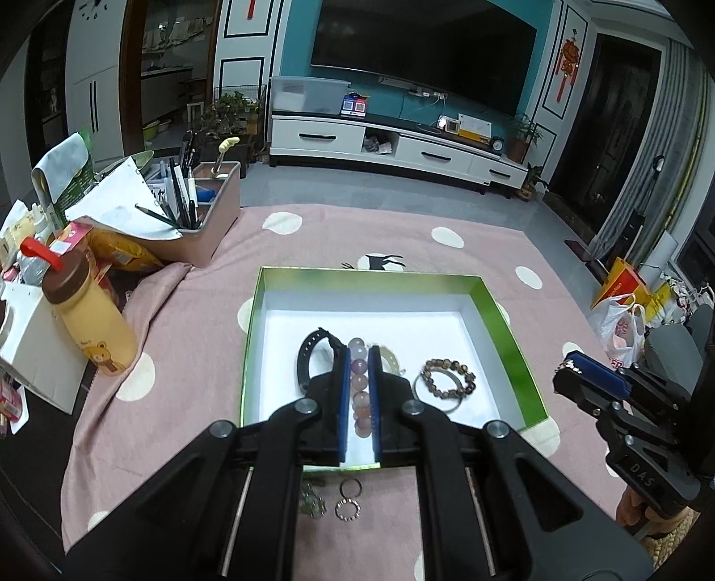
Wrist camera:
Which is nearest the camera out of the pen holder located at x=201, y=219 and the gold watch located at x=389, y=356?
the gold watch

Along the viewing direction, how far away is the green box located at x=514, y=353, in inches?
approx. 10.5 in

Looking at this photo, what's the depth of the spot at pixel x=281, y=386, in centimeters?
approx. 26.6 cm

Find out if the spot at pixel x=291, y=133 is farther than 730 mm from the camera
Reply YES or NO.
YES

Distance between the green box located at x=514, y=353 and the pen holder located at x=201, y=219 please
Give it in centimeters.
approx. 45.7 cm

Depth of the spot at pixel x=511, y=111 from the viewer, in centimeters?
approx. 171.8 cm

